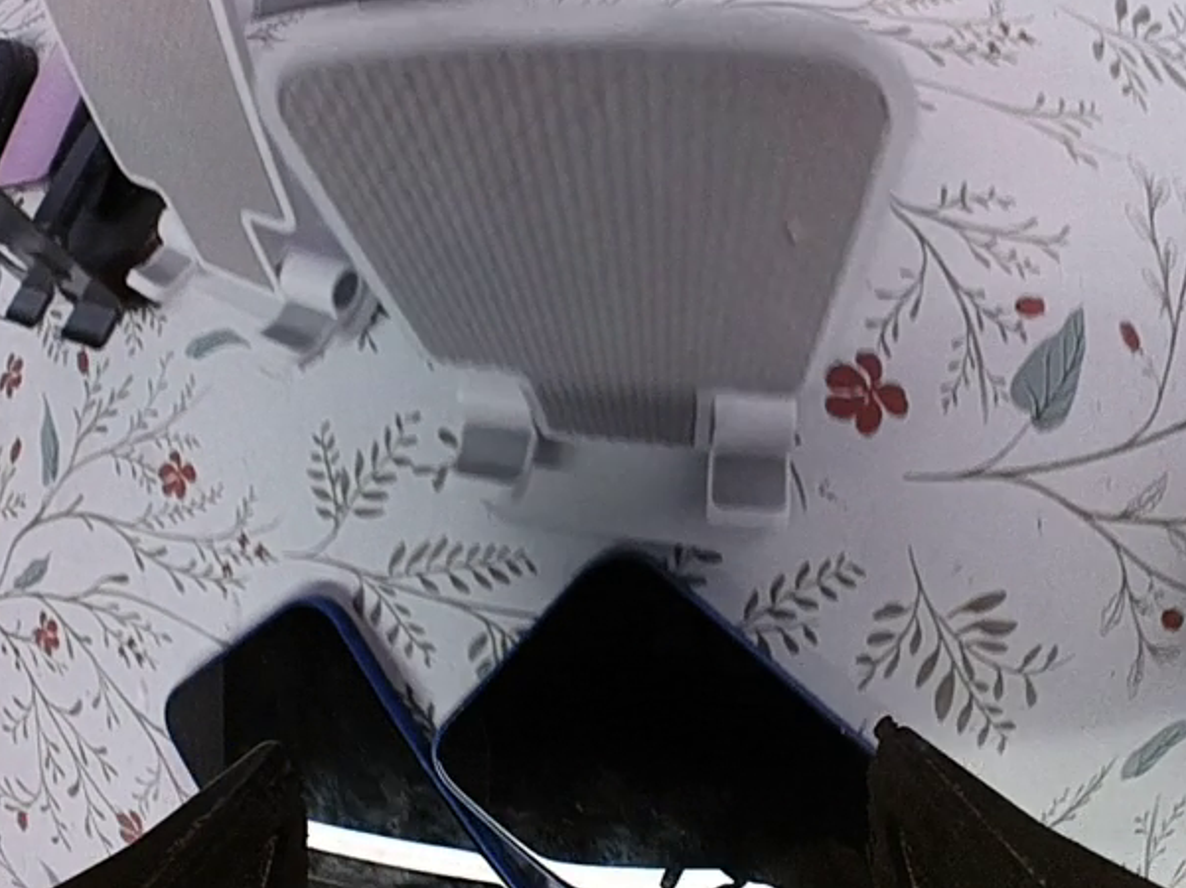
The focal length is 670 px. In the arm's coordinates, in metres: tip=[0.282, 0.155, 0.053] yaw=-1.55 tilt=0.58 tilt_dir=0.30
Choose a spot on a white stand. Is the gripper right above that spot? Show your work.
White stand: at (575, 225)
Where the gripper would land: (620, 708)
Gap right in the picture ~ 0.005 m, ignoring height (the point only appears left of the landing spot because of the viewpoint)
Gap up in the picture ~ 0.072 m
Picture right, in the arm's axes = (cos(yaw), sin(yaw)) = (cos(-1.55), sin(-1.55)) = (0.021, -1.000)
Picture up, in the arm's axes = (-sin(yaw), cos(yaw)) = (1.000, 0.021)
Move = gap right * picture right + gap up * picture up = 0.005 * (0.021, -1.000) + 0.072 * (1.000, 0.021) = (0.072, -0.003) m
Target = tip + move = (0.282, 0.155) + (0.072, -0.003) = (0.354, 0.152) m
Distance to move = sqrt(0.072**2 + (-0.003)**2) = 0.072 m
Lined up (within 0.02 m)? 0.072 >= 0.02, so no
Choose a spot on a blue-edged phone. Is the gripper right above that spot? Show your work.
Blue-edged phone: at (673, 739)
Where the gripper would land: (620, 708)
Gap right in the picture ~ 0.011 m
Gap up in the picture ~ -0.007 m
Picture right, in the arm's axes = (cos(yaw), sin(yaw)) = (cos(-1.55), sin(-1.55)) = (0.021, -1.000)
Picture up, in the arm's axes = (-sin(yaw), cos(yaw)) = (1.000, 0.021)
Move = gap right * picture right + gap up * picture up = 0.011 * (0.021, -1.000) + (-0.007) * (1.000, 0.021) = (-0.007, -0.011) m
Target = tip + move = (0.282, 0.155) + (-0.007, -0.011) = (0.275, 0.144) m
Distance to move = sqrt((-0.007)**2 + (-0.011)**2) = 0.013 m
Lined up (within 0.02 m)? 0.013 < 0.02, so yes
